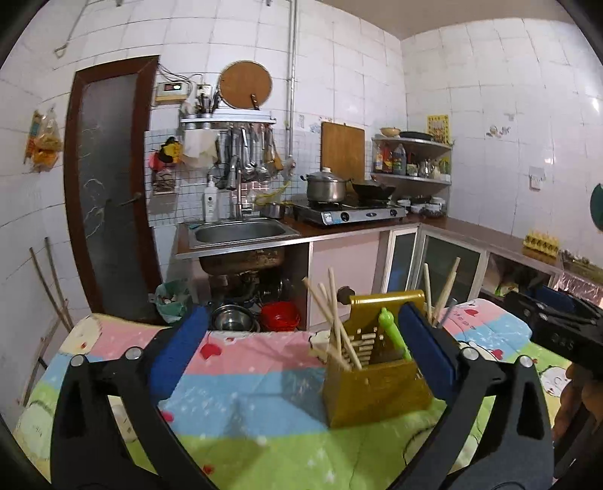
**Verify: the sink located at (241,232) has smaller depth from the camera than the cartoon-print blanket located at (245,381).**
no

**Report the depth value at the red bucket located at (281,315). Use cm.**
About 133.1 centimeters from the camera.

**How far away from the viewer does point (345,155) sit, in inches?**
It's roughly 68.8 inches from the lens.

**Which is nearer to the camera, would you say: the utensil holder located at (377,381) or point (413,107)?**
The utensil holder located at (377,381), it seems.

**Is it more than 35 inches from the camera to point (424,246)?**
yes

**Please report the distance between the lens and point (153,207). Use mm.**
Maybe 1221 millimeters.

